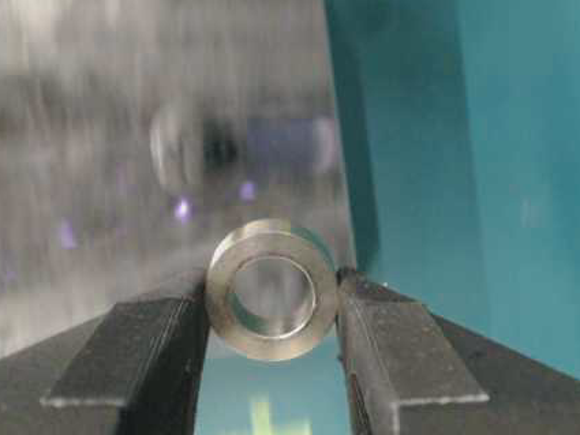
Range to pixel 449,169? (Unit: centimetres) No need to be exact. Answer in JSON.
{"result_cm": 25}
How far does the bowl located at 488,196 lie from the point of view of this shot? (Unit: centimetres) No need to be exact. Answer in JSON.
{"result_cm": null}
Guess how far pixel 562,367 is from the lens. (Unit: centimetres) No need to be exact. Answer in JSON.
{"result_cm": 25}
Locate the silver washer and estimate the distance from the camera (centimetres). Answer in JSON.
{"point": [272, 342], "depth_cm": 17}
